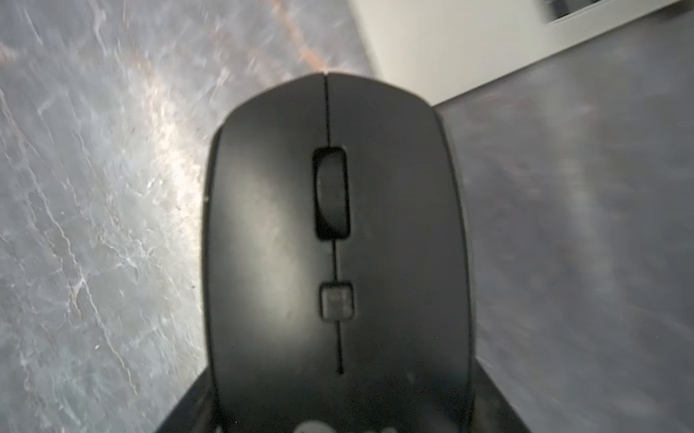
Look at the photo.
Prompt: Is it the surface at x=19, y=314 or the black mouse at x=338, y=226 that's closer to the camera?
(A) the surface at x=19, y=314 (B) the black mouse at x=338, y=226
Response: B

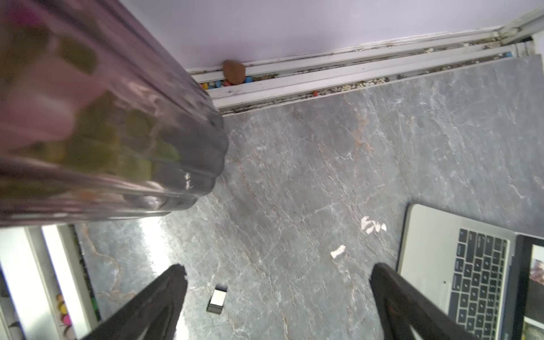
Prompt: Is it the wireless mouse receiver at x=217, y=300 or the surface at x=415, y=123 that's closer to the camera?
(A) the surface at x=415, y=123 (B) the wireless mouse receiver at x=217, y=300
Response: B

